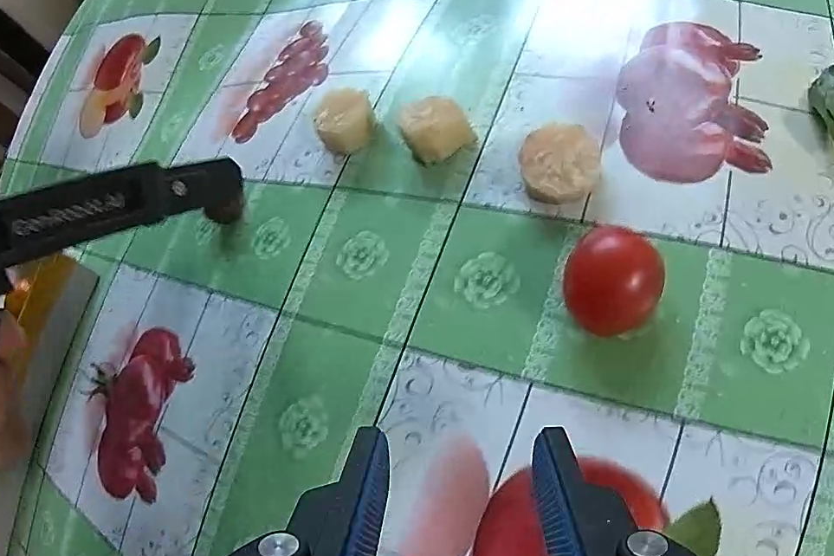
A laser rangefinder at the camera fires one pulse that strikes both the cherry tomato near (612, 278) and the yellow chunk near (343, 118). Does the reflection off the cherry tomato near (612, 278) come back later?
no
Imagine a barrier running down the left edge of the frame. Which would be nearer to it sideways, the yellow chunk or the cherry tomato near (612, 278)?
the yellow chunk
Suppose this picture is shown in a mirrored, selfie-style preview. Does the cherry tomato near (612, 278) appear on the left or right side of the yellow chunk?
left
Leaving out the nearer of the yellow chunk and the cherry tomato near (612, 278) to the camera, is the cherry tomato near (612, 278) the one left?
no
